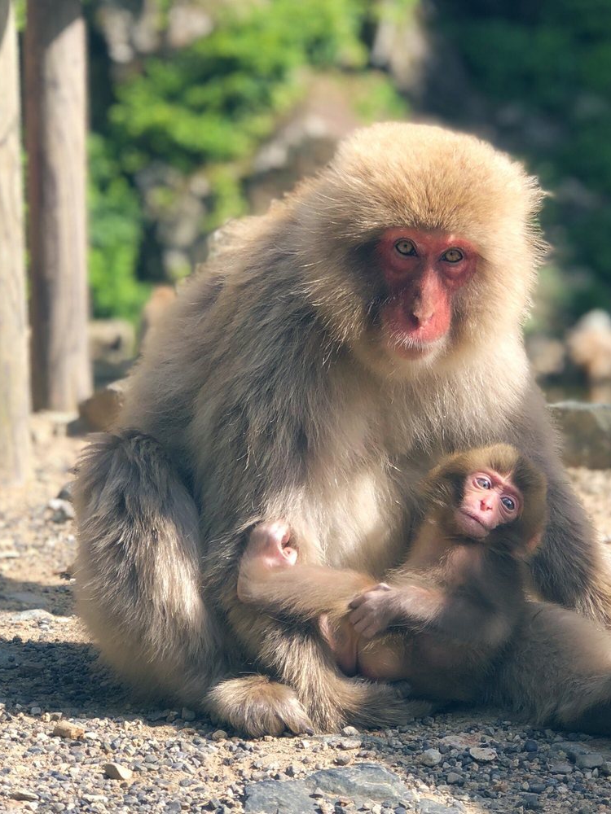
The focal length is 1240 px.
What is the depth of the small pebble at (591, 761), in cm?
326.2
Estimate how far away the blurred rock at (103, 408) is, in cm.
689.5
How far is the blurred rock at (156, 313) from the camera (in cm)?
742.2
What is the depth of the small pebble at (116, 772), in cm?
311.5
